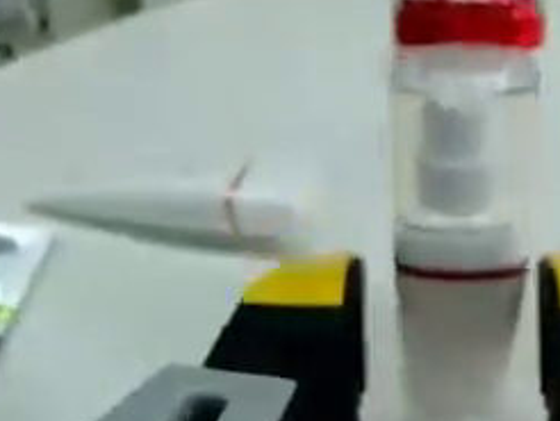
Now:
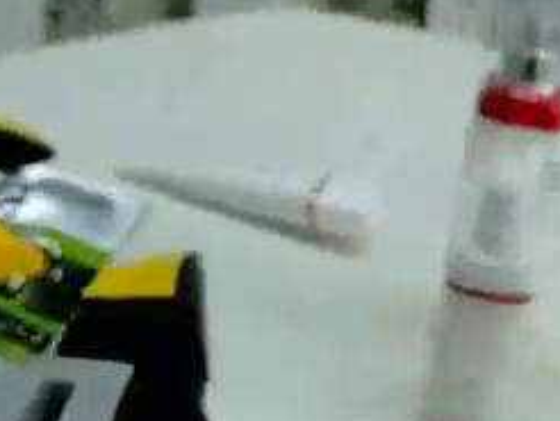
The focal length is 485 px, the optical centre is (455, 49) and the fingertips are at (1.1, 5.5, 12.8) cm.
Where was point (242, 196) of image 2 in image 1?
[151, 209]
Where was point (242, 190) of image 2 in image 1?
[149, 200]
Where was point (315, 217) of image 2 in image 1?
[236, 218]
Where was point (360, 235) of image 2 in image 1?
[290, 230]
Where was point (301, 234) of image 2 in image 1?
[222, 241]
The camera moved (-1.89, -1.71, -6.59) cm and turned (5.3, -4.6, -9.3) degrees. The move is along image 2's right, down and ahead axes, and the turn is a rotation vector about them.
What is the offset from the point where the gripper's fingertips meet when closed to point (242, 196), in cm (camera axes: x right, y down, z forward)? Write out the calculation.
In image 1: (151, 209)
Lens distortion: too large to triangulate
Estimated depth ≈ 27.3 cm
Right of the camera ≈ -13.4 cm
Down from the camera ≈ 9.2 cm
Offset = (right, down, depth) - fingertips = (-13.4, 9.2, 27.3) - (1.1, 5.5, 12.8) = (-14.5, 3.7, 14.5) cm
If I closed now, would that point be between the fingertips? no
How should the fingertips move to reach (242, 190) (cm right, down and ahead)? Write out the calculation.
In image 1: (149, 200)
Lens distortion: too large to triangulate
Estimated depth ≈ 27.4 cm
Right of the camera ≈ -13.4 cm
Down from the camera ≈ 8.8 cm
Offset = (right, down, depth) - fingertips = (-13.4, 8.8, 27.4) - (1.1, 5.5, 12.8) = (-14.5, 3.3, 14.6) cm
If I closed now, would that point be between the fingertips? no
